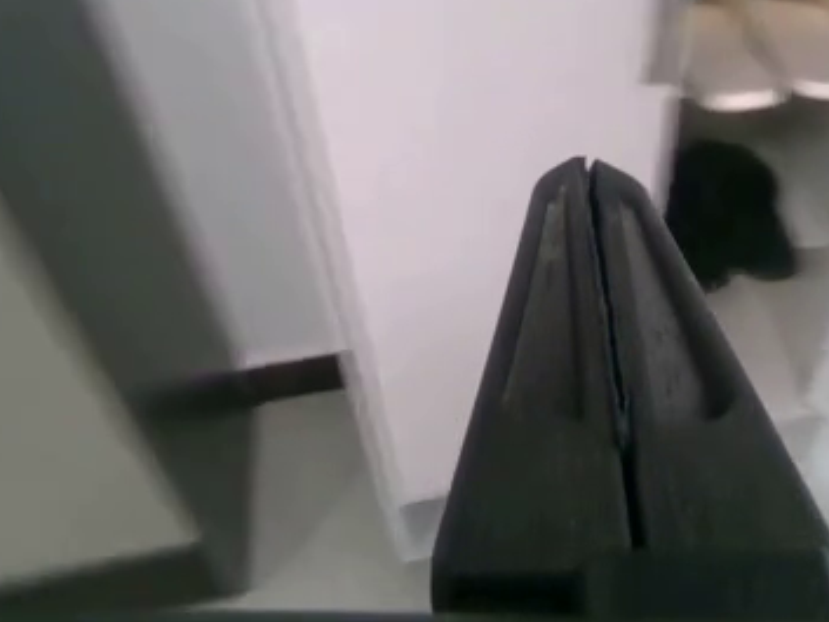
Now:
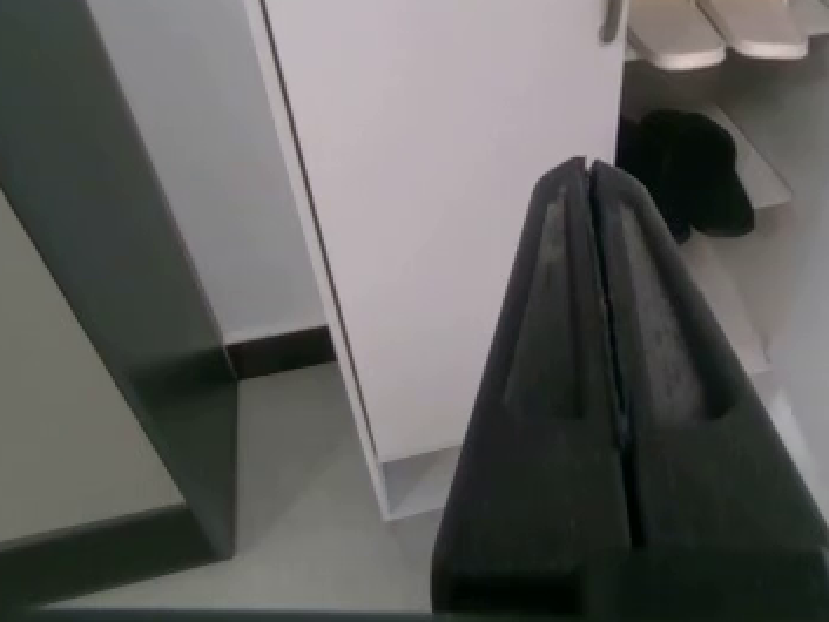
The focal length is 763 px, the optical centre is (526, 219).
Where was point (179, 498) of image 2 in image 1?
[192, 535]
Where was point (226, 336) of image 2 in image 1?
[243, 359]
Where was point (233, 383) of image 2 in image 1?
[247, 408]
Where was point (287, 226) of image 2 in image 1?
[309, 251]
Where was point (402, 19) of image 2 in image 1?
[436, 57]
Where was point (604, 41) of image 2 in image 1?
[650, 80]
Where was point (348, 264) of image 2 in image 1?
[371, 306]
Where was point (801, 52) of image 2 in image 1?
out of view
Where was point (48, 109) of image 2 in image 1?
[61, 138]
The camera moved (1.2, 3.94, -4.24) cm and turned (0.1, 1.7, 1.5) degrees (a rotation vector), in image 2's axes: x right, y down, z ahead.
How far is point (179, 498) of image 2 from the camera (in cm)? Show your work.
Match in image 1: (192, 535)
Lens distortion: small
Corrected for the turn = (192, 535) rotated by (-0.1, -1.7, -1.5) degrees = (173, 550)
Disparity in y = 550 - 498 = 52 px
Pixels from centre = 550 - 219 = 331 px
Depth = (focal length * move down - pixels from centre * move ahead) / disparity = (763 * 3.94 - 331 * (-4.24)) / 52 = (3006.22 - (-1403.44)) / 52 = 4409.66 / 52 = 84.8 cm
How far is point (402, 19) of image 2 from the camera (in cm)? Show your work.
Match in image 1: (436, 57)
Lens distortion: small
Corrected for the turn = (436, 57) rotated by (-0.1, -1.7, -1.5) degrees = (409, 60)
Disparity in y = 60 - 19 = 41 px
Pixels from centre = 60 - 219 = -159 px
Depth = (focal length * move down - pixels from centre * move ahead) / disparity = (763 * 3.94 - (-159) * (-4.24)) / 41 = (3006.22 - 674.16) / 41 = 2332.06 / 41 = 56.9 cm
